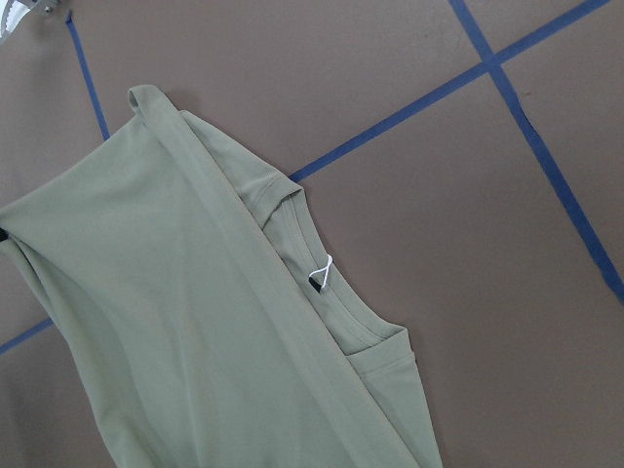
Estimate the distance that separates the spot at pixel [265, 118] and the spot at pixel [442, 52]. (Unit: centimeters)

About 17 centimetres

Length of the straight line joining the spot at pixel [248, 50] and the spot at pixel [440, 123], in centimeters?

About 21 centimetres

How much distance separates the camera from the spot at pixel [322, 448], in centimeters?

About 40 centimetres

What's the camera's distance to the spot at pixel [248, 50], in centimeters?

About 46 centimetres

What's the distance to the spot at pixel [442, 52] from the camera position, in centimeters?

About 38 centimetres

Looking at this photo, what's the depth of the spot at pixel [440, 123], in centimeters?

About 38 centimetres

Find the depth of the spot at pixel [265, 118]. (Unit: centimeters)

About 45 centimetres

